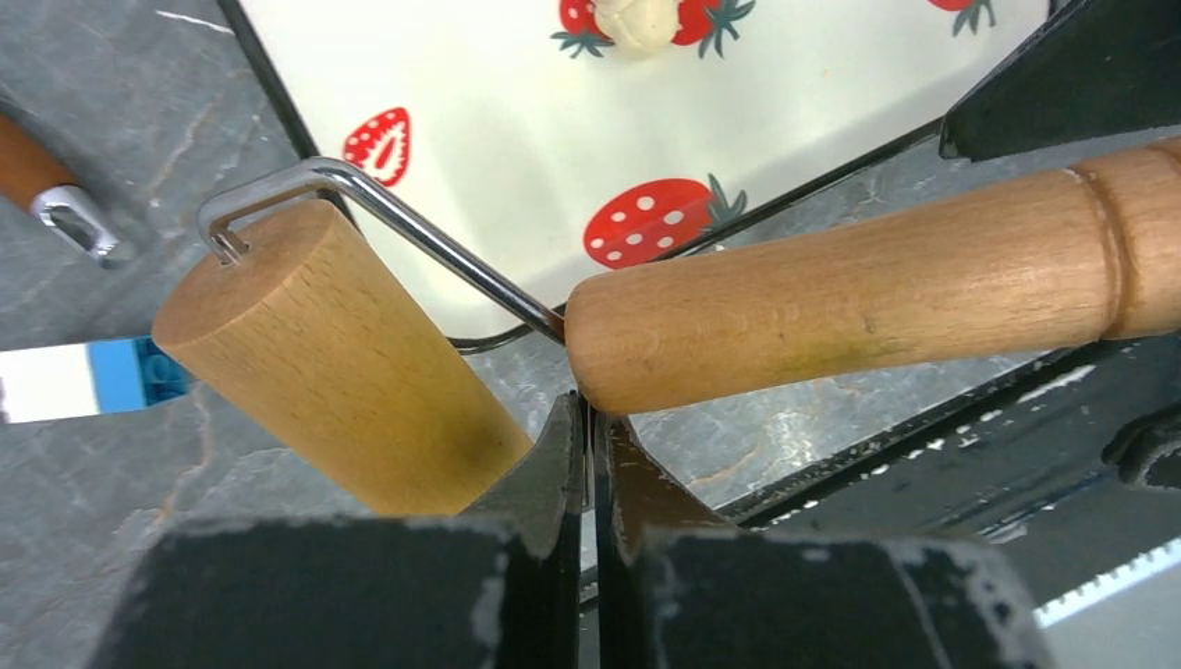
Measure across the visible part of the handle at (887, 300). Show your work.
Physical size ≈ 2.4 cm
Endpoints: (868, 221), (903, 365)
Size in the image = √((903 − 868)² + (365 − 221)²) = 148 px
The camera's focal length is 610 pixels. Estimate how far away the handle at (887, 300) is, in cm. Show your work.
Distance from the camera = focal length × physical size / size in the image = 610 × 2.4 / 148 = 9.9 cm
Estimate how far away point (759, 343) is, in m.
0.101
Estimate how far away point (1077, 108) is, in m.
0.137
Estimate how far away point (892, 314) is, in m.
0.094
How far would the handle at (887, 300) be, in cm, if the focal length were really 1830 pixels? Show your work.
Distance from the camera = focal length × physical size / size in the image = 1830 × 2.4 / 148 = 29.7 cm
